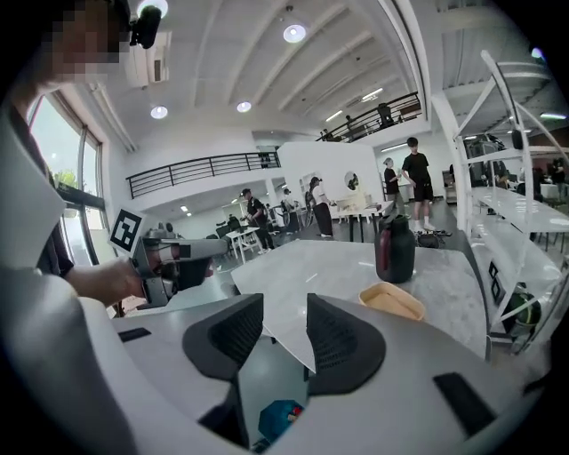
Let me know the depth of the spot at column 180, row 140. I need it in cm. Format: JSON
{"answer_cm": 367.9}

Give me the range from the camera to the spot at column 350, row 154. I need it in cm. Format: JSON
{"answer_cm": 334.9}

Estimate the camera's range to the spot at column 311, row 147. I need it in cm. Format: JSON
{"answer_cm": 419.4}

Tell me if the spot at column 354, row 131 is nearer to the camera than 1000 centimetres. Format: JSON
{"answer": true}

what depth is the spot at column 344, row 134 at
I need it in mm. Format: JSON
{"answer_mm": 4540}

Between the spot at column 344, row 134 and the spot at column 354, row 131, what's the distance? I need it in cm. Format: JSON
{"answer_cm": 43.3}

